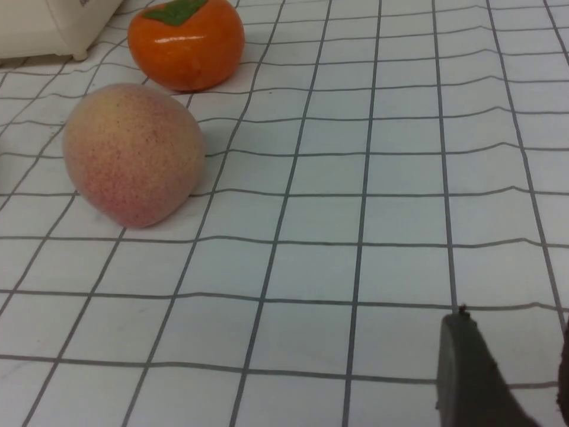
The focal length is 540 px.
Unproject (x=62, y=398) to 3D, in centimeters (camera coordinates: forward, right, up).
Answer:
(25.2, -10.2, -8.5)

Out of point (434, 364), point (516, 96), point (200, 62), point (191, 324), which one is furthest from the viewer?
point (200, 62)

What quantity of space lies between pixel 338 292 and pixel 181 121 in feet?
0.432

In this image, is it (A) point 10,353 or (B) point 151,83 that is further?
(B) point 151,83

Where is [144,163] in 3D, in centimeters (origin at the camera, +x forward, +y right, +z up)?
(29.1, -7.4, 2.6)

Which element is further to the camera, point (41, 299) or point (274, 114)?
point (274, 114)

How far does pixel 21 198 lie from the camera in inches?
14.49

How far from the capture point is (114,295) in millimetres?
292

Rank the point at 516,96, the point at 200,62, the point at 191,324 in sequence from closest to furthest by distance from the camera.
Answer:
the point at 191,324
the point at 516,96
the point at 200,62

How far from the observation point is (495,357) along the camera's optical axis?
230 mm

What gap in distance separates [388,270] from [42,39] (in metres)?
0.368

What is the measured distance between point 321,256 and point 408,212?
0.057m

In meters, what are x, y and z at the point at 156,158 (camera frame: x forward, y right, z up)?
(0.294, -0.069, 0.029)

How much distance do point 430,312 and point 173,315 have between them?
0.419ft

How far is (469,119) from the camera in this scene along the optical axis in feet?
1.166

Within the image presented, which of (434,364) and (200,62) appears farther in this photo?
(200,62)

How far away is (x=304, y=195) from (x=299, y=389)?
0.419 feet

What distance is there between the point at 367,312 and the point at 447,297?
0.039m

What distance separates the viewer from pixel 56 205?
357mm

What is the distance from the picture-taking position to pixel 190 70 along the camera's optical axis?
405 millimetres

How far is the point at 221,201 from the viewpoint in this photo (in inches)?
13.11

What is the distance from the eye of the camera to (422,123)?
1.181 ft

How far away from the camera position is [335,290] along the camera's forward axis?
0.888ft
